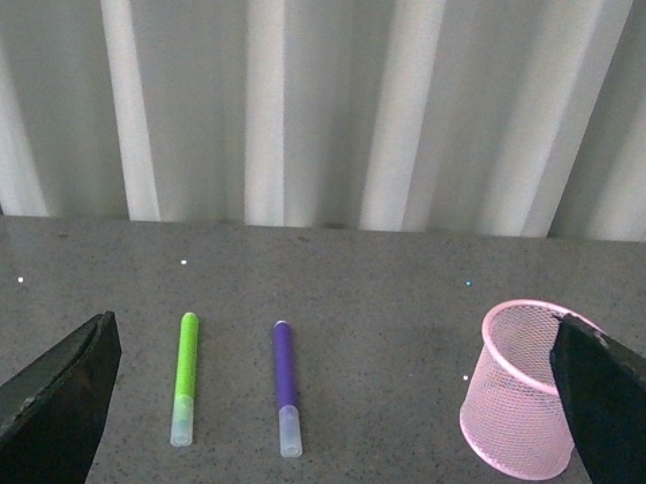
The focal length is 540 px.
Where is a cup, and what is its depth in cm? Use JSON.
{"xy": [514, 392], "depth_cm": 34.4}
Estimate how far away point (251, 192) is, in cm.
66.1
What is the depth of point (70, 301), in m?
0.532
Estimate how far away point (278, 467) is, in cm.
38.6
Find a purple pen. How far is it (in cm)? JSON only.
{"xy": [285, 387], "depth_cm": 43.7}
